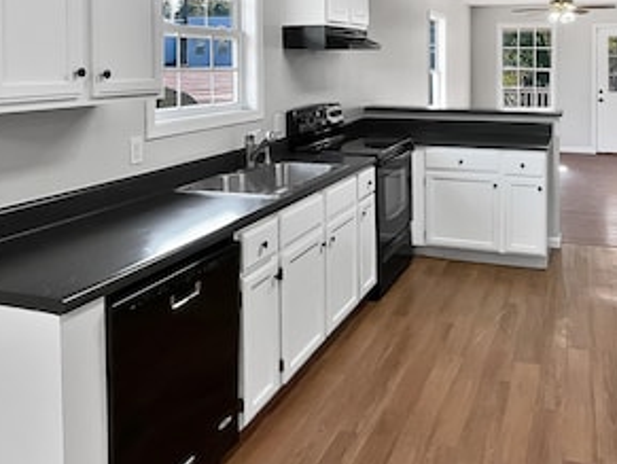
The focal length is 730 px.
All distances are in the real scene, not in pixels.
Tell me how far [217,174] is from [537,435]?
6.12 ft

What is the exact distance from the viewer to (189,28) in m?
3.57

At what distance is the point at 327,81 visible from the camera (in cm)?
529

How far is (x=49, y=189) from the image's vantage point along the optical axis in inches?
103

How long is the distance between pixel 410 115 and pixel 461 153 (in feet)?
2.80

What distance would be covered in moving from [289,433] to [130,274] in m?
1.28

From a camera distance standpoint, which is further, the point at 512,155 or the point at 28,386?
the point at 512,155

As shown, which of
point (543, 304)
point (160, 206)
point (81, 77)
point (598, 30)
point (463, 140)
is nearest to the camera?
point (81, 77)

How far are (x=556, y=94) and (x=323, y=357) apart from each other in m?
9.13

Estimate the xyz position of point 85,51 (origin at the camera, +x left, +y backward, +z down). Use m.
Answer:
(0.72, -2.29, -0.58)

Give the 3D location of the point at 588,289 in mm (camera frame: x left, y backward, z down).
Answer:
(-1788, -4842, 345)

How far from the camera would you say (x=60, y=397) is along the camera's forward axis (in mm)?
1850

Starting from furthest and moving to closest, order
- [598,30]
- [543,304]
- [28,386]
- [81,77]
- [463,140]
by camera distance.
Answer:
[598,30]
[463,140]
[543,304]
[81,77]
[28,386]

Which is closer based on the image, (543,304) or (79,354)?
(79,354)

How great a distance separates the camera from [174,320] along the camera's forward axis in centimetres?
229

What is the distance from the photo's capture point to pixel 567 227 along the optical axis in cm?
660

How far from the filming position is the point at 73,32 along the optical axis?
2220 millimetres

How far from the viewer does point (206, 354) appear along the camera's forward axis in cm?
250

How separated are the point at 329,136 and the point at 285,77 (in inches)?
24.4

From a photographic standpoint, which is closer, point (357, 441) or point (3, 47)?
point (3, 47)

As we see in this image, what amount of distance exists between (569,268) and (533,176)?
0.75 metres

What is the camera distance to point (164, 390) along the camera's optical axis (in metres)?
2.28

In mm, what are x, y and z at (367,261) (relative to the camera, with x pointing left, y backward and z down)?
(-345, -4380, 158)
